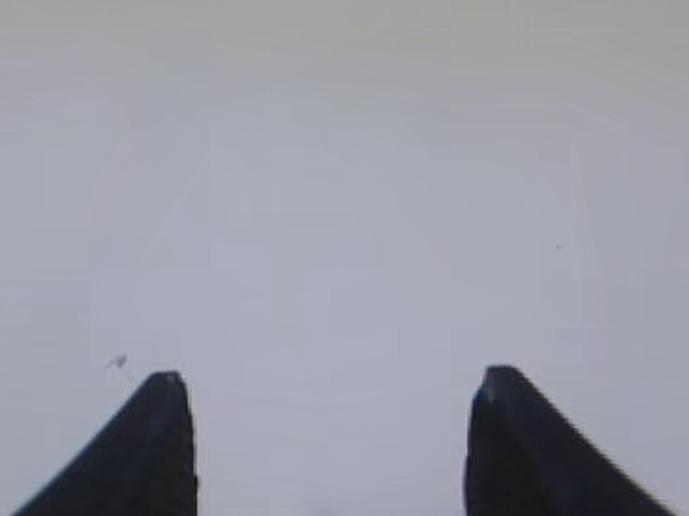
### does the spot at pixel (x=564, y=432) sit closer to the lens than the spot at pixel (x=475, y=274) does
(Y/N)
Y

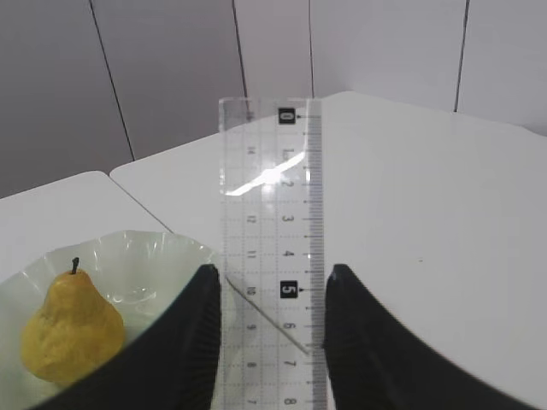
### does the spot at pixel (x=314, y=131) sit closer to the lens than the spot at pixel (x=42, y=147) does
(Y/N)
Y

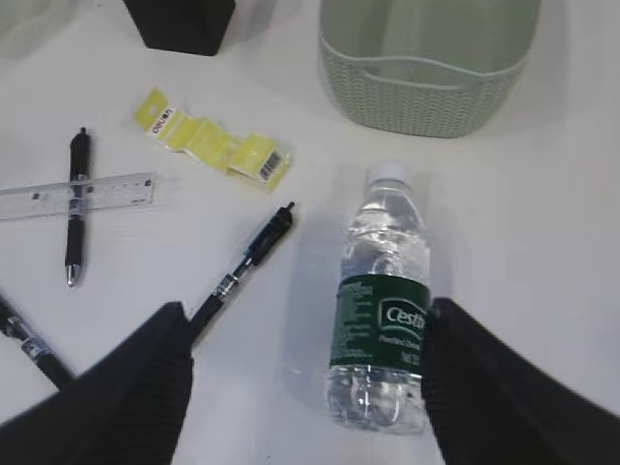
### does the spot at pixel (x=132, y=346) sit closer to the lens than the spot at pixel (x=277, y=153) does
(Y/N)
Y

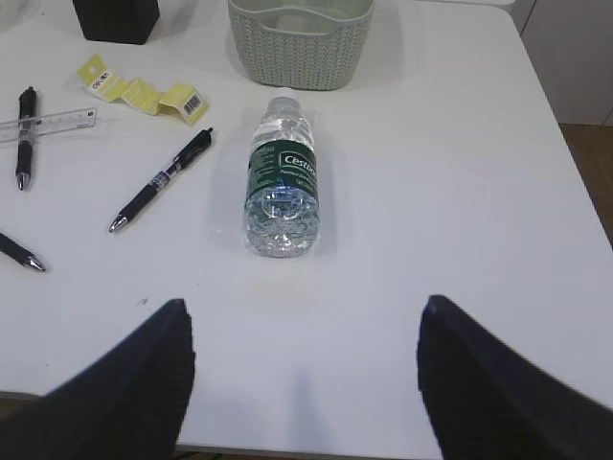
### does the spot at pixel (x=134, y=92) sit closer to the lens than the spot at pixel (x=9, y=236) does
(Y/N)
N

